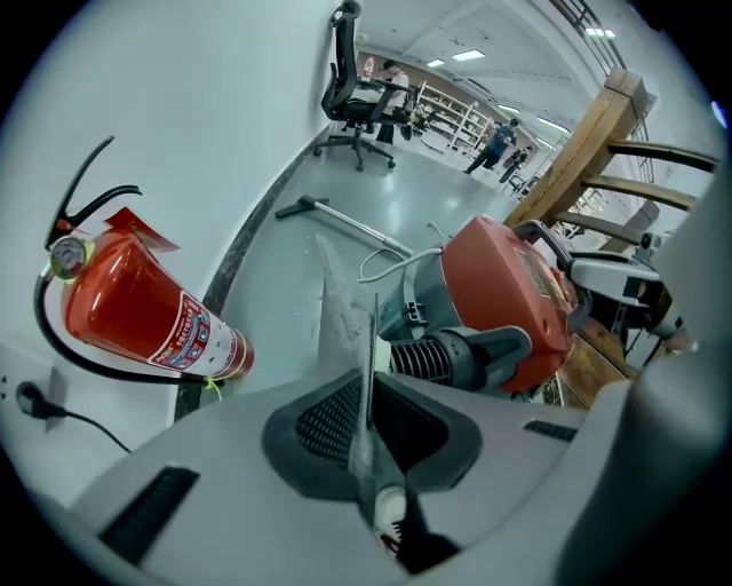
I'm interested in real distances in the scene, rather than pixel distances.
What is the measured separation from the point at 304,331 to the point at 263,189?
599 millimetres

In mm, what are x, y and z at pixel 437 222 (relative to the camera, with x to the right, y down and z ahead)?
(450, -428, 1003)

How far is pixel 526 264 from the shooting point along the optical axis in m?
0.15

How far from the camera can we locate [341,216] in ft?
2.20

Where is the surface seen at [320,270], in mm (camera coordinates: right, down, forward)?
(-158, -68, 588)

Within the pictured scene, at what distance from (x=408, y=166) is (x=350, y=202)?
1.10m

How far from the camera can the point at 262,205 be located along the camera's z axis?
593 millimetres

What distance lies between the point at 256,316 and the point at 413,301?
1.473 ft

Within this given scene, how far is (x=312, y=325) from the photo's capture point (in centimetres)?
48.5

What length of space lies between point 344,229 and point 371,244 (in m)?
0.13

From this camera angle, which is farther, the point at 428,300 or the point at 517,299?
the point at 428,300

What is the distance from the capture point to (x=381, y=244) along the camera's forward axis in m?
0.73

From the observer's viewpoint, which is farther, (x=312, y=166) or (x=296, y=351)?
(x=312, y=166)

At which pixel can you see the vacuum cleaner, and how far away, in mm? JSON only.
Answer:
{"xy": [503, 286], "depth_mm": 123}

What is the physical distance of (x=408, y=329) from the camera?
206mm

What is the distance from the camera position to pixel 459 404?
0.177ft

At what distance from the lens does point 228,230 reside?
0.42 metres

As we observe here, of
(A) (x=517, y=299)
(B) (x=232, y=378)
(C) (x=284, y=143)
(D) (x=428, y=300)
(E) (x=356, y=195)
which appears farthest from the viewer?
(E) (x=356, y=195)
